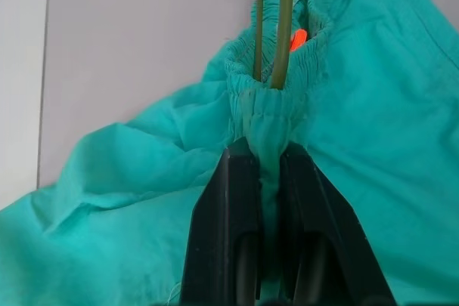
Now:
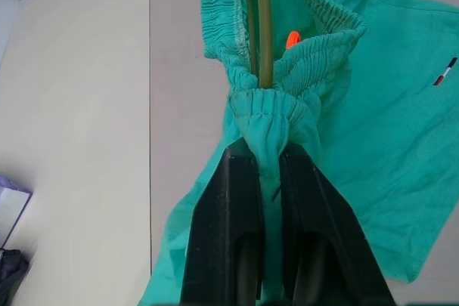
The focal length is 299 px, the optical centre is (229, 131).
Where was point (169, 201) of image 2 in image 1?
[62, 130]
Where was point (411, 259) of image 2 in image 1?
hidden
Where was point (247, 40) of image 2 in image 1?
moved
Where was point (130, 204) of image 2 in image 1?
[7, 131]
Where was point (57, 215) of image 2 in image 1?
out of view
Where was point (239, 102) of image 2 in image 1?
moved
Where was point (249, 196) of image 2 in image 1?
on the gripper
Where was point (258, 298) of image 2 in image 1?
on the gripper
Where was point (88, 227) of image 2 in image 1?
out of view
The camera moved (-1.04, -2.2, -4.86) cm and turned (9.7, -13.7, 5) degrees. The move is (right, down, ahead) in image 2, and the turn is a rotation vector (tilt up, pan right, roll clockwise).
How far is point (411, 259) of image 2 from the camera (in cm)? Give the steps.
Same point in image 1: hidden, so can't triangulate
Estimated depth ≈ 20.0 cm
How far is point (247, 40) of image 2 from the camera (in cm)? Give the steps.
Same point in image 1: it moved, so can't triangulate
Estimated depth ≈ 12.0 cm
